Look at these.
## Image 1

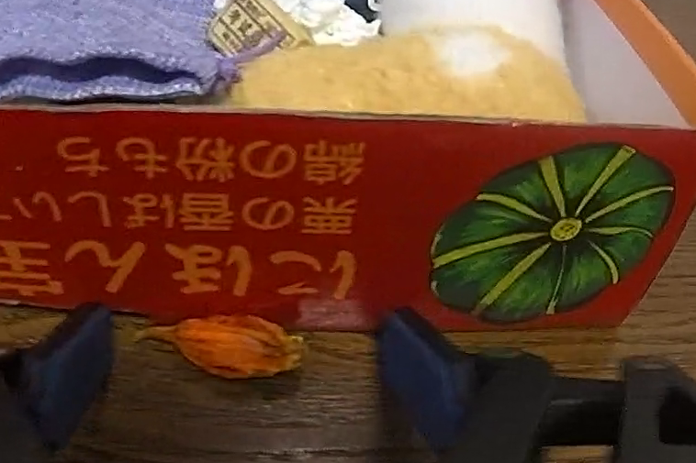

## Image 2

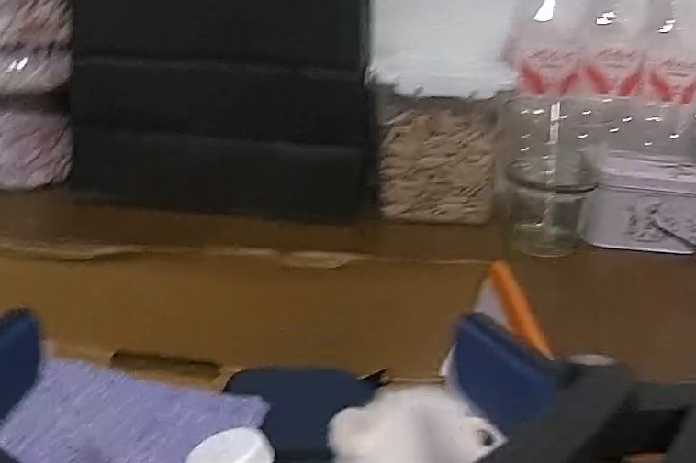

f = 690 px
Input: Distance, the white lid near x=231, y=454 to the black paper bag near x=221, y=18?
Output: 38.5 cm
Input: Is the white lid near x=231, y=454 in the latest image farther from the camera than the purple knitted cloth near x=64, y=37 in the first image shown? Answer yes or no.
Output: yes
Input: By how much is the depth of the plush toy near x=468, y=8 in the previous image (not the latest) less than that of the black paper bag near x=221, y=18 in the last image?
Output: 36.8 cm
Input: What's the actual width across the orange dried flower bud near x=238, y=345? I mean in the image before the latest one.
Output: 1.5 cm
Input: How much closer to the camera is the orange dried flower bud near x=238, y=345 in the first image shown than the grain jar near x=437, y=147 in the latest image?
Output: 37.0 cm
